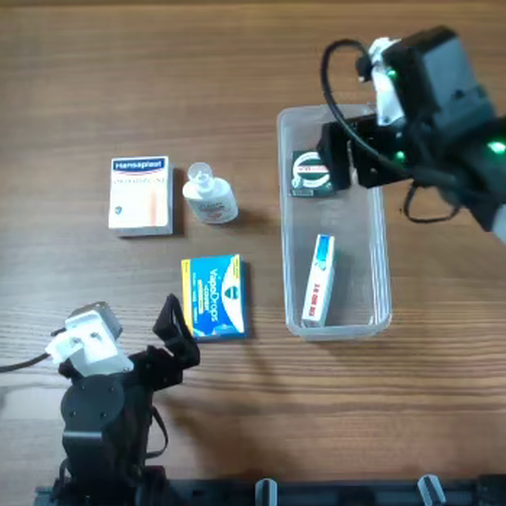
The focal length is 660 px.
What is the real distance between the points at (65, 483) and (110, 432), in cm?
8.2
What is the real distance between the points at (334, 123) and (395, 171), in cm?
7.4
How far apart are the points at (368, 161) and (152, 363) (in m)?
0.313
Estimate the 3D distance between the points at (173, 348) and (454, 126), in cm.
39.4
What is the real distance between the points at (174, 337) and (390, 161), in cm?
30.2
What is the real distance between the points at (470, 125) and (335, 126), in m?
0.152
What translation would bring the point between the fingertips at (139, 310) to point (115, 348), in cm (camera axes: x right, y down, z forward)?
-0.5, 3.5, -7.4
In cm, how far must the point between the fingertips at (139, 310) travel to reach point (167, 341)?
9.0
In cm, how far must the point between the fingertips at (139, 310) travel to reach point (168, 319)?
9.1
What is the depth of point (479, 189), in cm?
48.2
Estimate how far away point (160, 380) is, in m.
0.730
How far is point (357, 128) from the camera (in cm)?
61.8
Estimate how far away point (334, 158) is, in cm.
63.6
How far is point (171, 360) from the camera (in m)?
0.740
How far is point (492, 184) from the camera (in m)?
0.463
